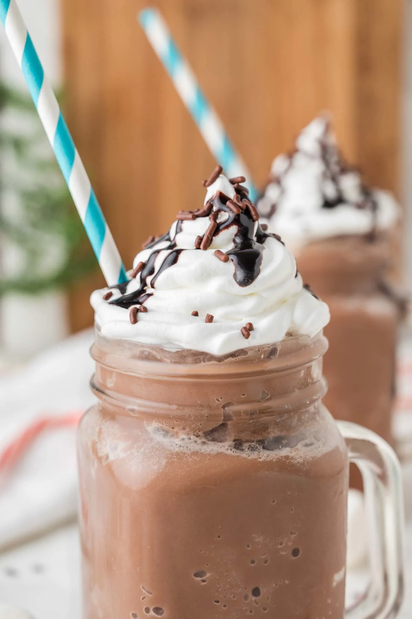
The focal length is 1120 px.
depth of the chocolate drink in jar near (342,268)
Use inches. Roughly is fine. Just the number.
19
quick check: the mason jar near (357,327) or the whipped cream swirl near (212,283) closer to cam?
whipped cream swirl
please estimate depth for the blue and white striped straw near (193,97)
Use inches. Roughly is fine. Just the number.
20
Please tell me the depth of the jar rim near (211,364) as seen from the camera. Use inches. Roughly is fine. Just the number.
13
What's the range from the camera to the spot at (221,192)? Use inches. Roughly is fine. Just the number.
14
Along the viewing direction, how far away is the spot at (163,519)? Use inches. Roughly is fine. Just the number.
13
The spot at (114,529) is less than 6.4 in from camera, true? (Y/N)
N
